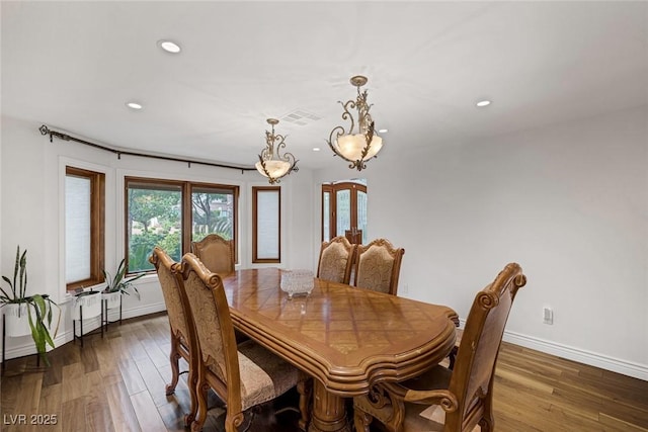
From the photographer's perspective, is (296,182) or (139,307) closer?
(139,307)

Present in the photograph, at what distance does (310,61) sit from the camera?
5.75 ft

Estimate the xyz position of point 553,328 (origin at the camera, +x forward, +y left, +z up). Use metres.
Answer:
(2.98, -2.35, -1.15)

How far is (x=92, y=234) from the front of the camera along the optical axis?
371 centimetres

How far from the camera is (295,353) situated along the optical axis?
1.41 m

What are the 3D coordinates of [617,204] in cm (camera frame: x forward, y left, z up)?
(263, -265, 10)

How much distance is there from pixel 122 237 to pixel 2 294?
1.30m

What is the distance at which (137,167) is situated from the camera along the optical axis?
4.06 m

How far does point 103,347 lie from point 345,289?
2692 millimetres

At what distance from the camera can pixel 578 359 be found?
2807mm

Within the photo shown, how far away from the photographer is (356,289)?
2498mm

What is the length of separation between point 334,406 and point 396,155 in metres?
3.47

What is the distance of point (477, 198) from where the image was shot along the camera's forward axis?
3.51m

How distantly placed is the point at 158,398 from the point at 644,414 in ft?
11.5

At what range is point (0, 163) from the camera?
8.96 ft

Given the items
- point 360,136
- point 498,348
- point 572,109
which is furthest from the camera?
point 572,109

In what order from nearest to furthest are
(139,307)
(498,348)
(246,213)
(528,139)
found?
(498,348) < (528,139) < (139,307) < (246,213)

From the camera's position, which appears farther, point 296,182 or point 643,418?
point 296,182

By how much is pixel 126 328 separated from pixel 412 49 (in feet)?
14.0

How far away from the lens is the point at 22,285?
9.34 feet

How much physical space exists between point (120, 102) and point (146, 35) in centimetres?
115

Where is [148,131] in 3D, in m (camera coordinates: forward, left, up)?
(3.19, 1.92, 0.93)

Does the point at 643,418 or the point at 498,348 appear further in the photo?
the point at 643,418
